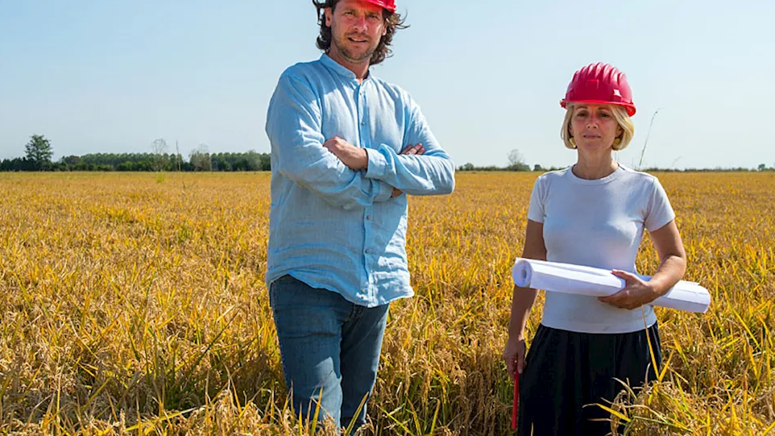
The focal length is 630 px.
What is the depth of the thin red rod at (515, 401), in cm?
239.7
